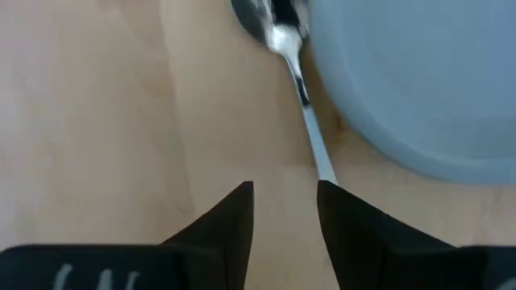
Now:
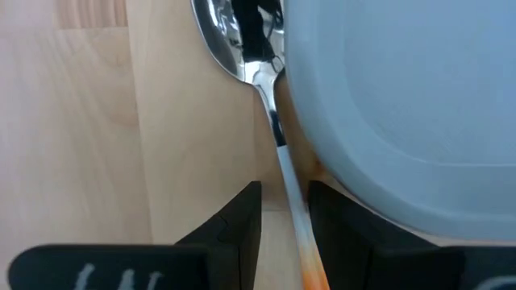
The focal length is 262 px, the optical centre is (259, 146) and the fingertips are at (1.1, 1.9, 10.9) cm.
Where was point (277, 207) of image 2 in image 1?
[304, 163]
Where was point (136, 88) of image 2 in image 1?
[170, 58]
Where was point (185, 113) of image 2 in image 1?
[216, 80]
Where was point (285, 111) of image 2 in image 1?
[310, 77]
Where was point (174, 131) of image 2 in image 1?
[207, 97]
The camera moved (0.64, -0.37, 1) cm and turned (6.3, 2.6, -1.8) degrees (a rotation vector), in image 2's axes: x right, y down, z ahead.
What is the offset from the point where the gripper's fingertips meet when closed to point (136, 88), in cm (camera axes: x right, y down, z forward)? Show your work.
In image 1: (170, 58)
Lens distortion: small
Without the rotation = (170, 58) rotated by (-6.3, -2.6, 1.8) degrees = (162, 85)
Disparity in x = 162 - 136 = 26 px
Pixels from centre = 162 - 259 = -97 px
Depth = (focal length × move right - pixels from centre × move ahead) / disparity = (262 × 0.64 - (-97) × 1) / 26 = (167.68 - (-97)) / 26 = 264.68 / 26 = 10.2 cm
Right of the camera = (x - centre x) × depth / focal length = (136 - 259) × 10.2 / 262 = -4.8 cm
Down from the camera = (y - centre y) × depth / focal length = (88 - 146) × 10.2 / 262 = -2.3 cm
Offset = (right, down, depth) - fingertips = (-4.8, -2.3, 10.2) - (1.1, 1.9, 10.9) = (-5.9, -4.2, -0.7) cm
Between the fingers? no
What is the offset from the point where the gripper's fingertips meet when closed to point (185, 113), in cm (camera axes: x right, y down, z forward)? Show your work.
In image 1: (216, 80)
Lens distortion: small
Without the rotation = (216, 80) rotated by (-6.3, -2.6, 1.8) degrees = (206, 108)
Disparity in x = 206 - 185 = 21 px
Pixels from centre = 206 - 259 = -53 px
Depth = (focal length × move right - pixels from centre × move ahead) / disparity = (262 × 0.64 - (-53) × 1) / 21 = (167.68 - (-53)) / 21 = 220.68 / 21 = 10.5 cm
Right of the camera = (x - centre x) × depth / focal length = (185 - 259) × 10.5 / 262 = -3.0 cm
Down from the camera = (y - centre y) × depth / focal length = (113 - 146) × 10.5 / 262 = -1.3 cm
Offset = (right, down, depth) - fingertips = (-3.0, -1.3, 10.5) - (1.1, 1.9, 10.9) = (-4.1, -3.2, -0.4) cm
Between the fingers? no
